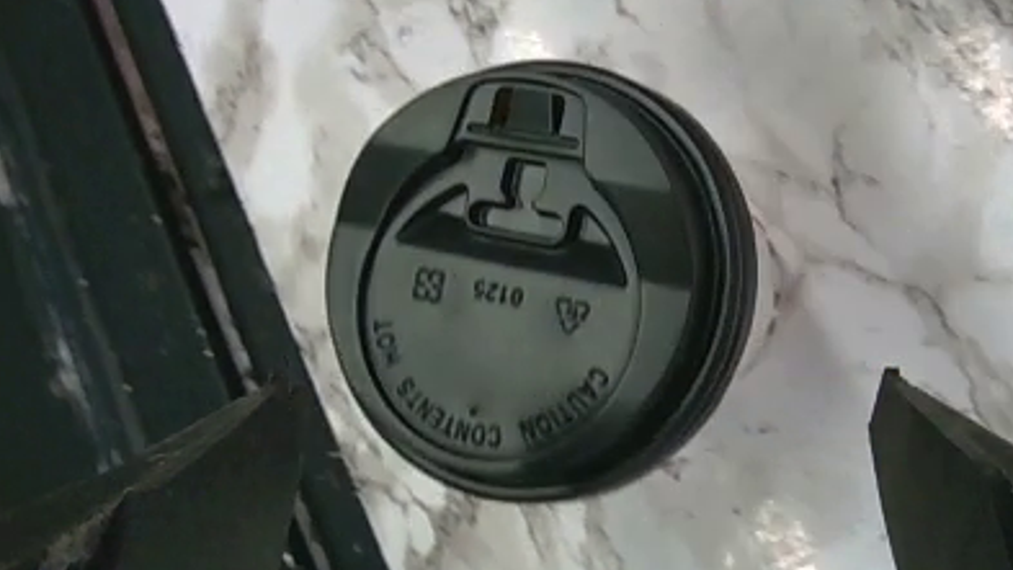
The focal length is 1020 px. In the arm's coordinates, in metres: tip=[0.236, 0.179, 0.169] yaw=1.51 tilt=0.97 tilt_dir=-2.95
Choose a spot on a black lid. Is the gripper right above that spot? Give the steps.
Black lid: pixel (542, 266)
Spot straight below the gripper: (661, 397)
Offset right in the picture: about -0.022 m
Offset up in the picture: about 0.024 m
Picture right, in the arm's axes = (cos(yaw), sin(yaw)) = (cos(1.51), sin(1.51)) = (0.061, 0.998)
Picture up, in the arm's axes = (-sin(yaw), cos(yaw)) = (-0.998, 0.061)
Move = offset right * picture right + offset up * picture up = -0.022 * (0.061, 0.998) + 0.024 * (-0.998, 0.061) = (-0.025, -0.020) m
New position = tip + move = (0.236, 0.179) + (-0.025, -0.020) = (0.211, 0.159) m
Length of the move = sqrt((-0.025)^2 + (-0.020)^2) = 0.032 m
Lined up (within 0.02 m)? 0.032 >= 0.02, so no
